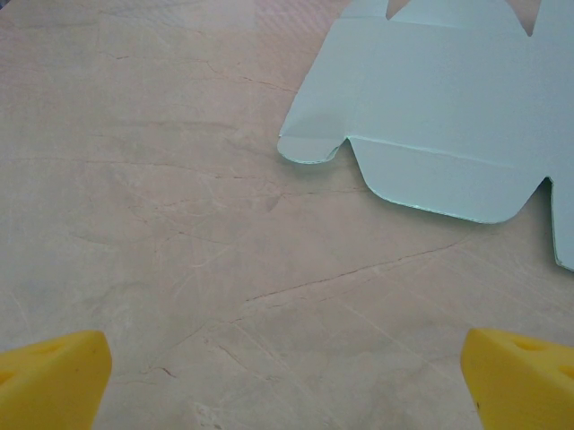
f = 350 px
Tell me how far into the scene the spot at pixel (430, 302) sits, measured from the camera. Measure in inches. Around 5.8 inches
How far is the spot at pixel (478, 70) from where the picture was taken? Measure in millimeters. Around 245 millimeters
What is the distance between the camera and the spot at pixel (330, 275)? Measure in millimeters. Around 155 millimeters
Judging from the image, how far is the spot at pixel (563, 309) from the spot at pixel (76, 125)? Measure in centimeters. Around 27.1 centimeters
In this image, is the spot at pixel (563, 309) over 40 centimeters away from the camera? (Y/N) N
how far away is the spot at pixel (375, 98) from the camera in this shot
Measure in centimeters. Around 22.7 centimeters
